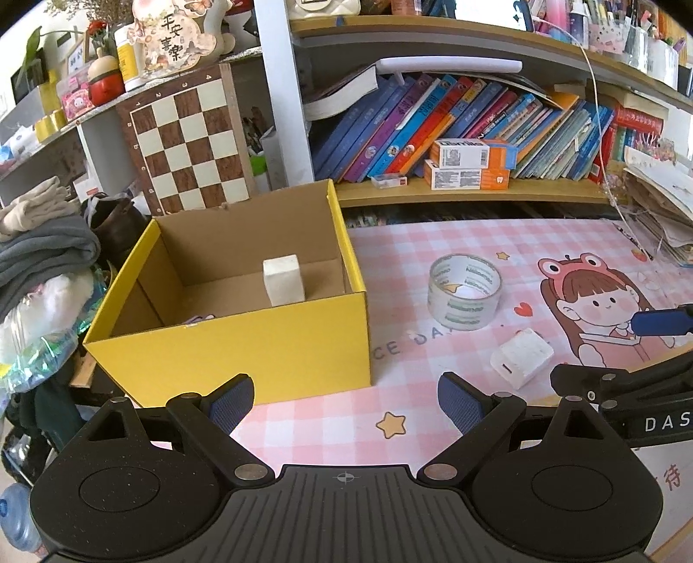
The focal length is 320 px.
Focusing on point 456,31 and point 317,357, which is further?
point 456,31

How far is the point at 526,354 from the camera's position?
0.267 m

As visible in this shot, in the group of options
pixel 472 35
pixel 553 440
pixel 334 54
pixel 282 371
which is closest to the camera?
pixel 553 440

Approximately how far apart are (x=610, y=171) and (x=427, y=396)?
681mm

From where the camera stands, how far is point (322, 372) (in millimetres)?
266

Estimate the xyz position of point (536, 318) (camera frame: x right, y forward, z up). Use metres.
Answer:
(0.222, 0.331, -0.023)

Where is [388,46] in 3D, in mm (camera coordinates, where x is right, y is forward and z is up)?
(84, 505, 515)

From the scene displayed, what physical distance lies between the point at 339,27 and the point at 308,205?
0.263 meters

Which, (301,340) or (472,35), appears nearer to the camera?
(301,340)

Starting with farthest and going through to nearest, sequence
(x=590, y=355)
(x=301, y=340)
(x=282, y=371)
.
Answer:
(x=590, y=355) > (x=282, y=371) > (x=301, y=340)

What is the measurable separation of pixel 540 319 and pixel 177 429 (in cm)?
37.4

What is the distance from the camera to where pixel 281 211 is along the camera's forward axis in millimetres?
385

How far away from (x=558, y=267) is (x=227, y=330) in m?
0.436

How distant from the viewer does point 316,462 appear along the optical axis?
0.799 ft

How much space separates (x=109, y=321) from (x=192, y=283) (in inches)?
7.67

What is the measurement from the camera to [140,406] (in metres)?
0.270

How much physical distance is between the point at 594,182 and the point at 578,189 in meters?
0.100

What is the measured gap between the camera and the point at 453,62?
330 mm

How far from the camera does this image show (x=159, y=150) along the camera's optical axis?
0.314m

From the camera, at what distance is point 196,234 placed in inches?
15.05

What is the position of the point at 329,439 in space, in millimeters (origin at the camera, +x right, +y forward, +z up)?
(-15, 258, -120)

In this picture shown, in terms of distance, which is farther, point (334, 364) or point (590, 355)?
point (590, 355)

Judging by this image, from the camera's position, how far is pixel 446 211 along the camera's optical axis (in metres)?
0.648
